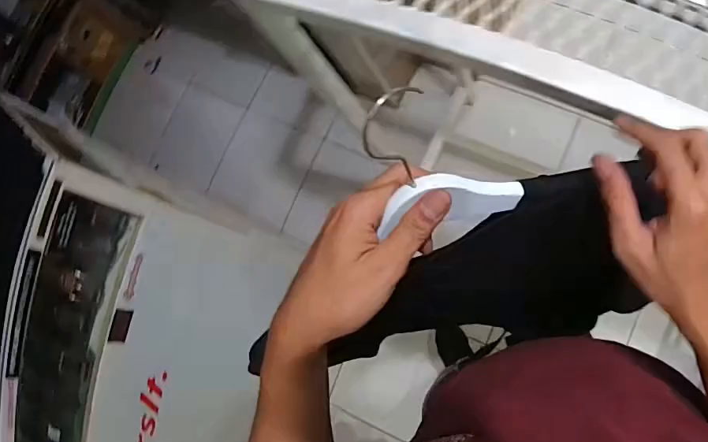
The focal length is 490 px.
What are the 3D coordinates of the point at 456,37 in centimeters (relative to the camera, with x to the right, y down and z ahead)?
(9.1, -17.6, 43.7)

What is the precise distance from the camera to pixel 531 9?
1.383ft

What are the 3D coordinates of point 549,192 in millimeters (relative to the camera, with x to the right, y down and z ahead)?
(162, -24, 382)

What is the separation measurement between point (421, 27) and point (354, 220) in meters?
0.239

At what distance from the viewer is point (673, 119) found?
1.118ft

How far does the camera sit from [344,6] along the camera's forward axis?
0.489 metres

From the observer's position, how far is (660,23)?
377 millimetres

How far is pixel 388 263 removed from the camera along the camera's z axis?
30.7 centimetres

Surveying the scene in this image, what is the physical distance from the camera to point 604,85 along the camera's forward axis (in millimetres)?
370

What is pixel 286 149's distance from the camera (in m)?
1.778

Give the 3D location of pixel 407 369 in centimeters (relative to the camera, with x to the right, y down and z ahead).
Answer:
(14.6, 45.0, 143.8)

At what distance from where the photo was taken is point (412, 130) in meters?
1.512

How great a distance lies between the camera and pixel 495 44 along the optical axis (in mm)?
420
